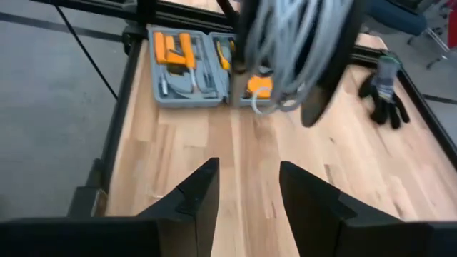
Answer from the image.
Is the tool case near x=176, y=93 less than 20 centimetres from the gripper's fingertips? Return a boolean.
false

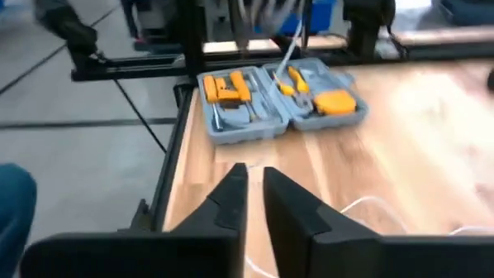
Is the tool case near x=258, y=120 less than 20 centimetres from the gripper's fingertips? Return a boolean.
false

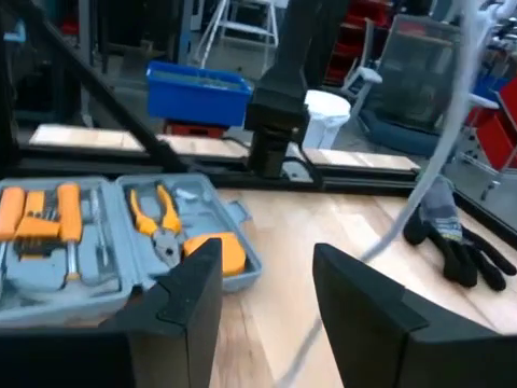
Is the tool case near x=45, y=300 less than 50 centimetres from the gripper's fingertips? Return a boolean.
true

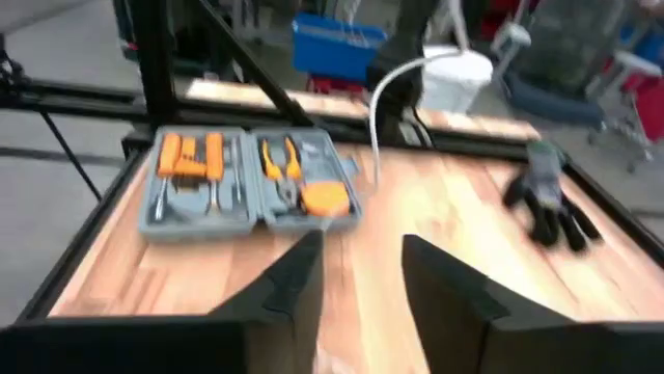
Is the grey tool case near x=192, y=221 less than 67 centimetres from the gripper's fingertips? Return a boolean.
true

